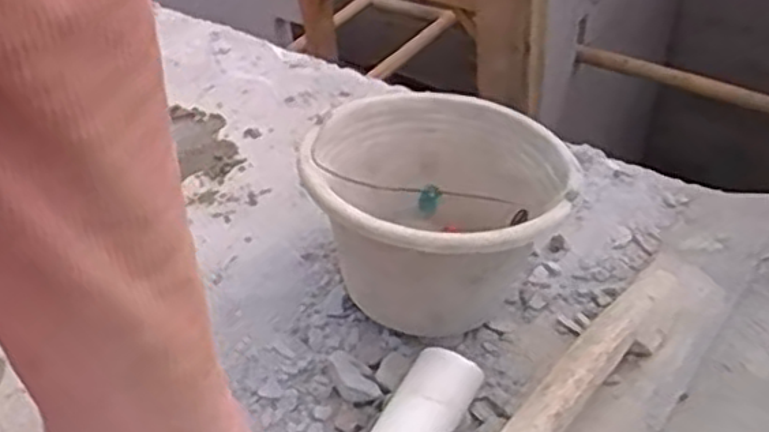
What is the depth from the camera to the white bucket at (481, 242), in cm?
82.0
